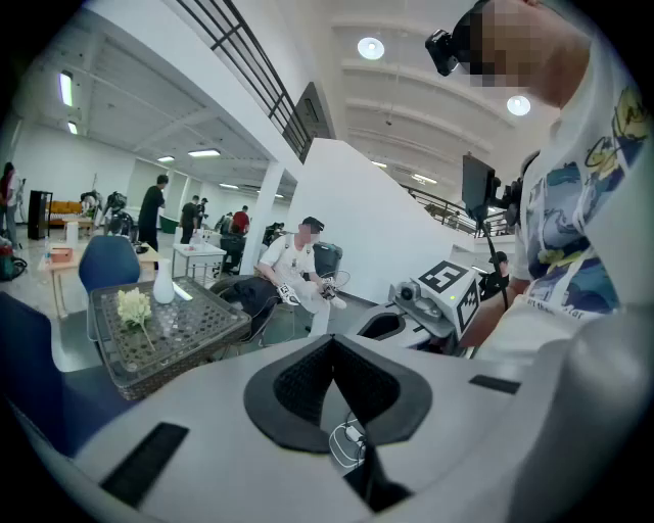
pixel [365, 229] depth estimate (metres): 3.401
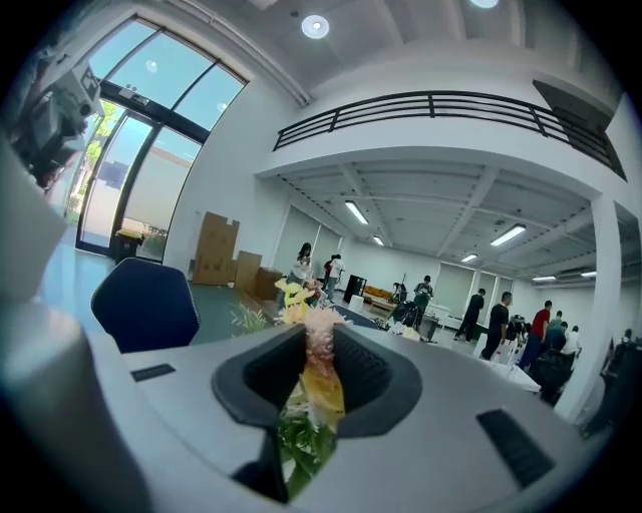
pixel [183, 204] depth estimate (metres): 2.056
